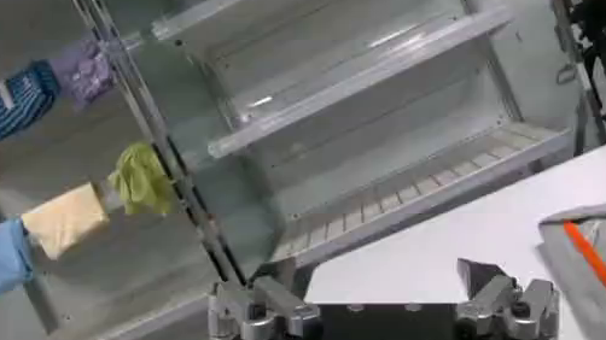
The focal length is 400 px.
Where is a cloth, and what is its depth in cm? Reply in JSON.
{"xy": [65, 220], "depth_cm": 109.1}
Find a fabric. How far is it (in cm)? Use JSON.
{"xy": [140, 182], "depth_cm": 104.3}
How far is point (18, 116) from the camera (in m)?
1.068
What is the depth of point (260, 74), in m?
1.394
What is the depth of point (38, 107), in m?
1.048
